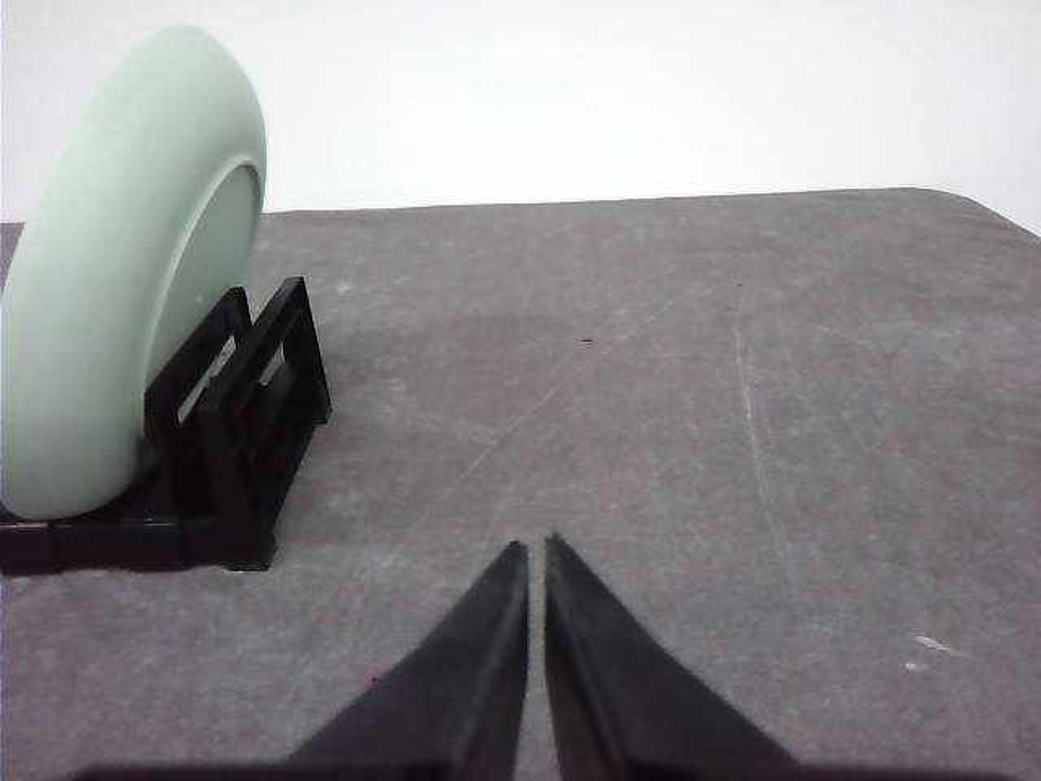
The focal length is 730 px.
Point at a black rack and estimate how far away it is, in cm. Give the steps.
Position in the image: (207, 500)
Edges: (145, 419), (274, 549)
Size in pixels = sqrt((274 - 145)**2 + (549 - 419)**2) = 183 px
True size ~ 7.5 cm
Distance = focal length * true size / size in pixels = 730 * 7.5 / 183 = 29.9 cm
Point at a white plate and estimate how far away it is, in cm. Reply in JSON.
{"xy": [135, 243], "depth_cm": 22.2}
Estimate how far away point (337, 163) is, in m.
0.684
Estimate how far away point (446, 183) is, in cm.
69.6
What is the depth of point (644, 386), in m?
0.410
